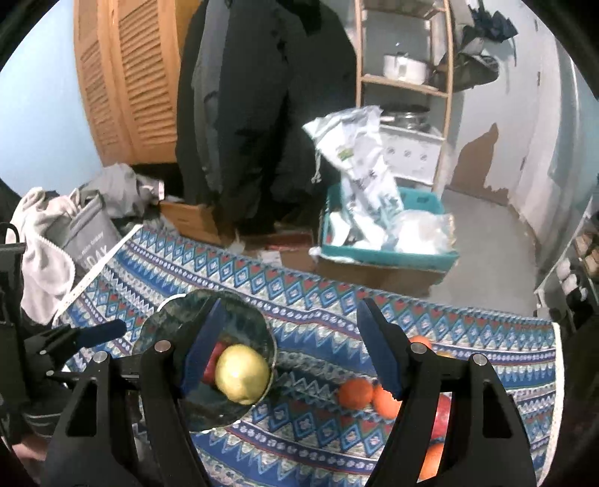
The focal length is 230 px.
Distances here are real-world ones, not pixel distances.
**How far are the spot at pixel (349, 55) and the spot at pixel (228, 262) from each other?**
Around 75.3 centimetres, point to point.

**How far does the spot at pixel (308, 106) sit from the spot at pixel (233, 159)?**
Close to 22.6 centimetres.

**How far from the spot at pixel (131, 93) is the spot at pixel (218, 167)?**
Estimated: 54.3 centimetres.

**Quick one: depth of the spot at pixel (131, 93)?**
Estimated at 57.9 centimetres.

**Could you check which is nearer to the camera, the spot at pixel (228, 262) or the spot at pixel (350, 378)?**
Pretty sure it's the spot at pixel (350, 378).

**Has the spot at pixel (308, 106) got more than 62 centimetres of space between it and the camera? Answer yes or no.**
No.

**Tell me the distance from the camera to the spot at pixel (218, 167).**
Maybe 58.0 centimetres.

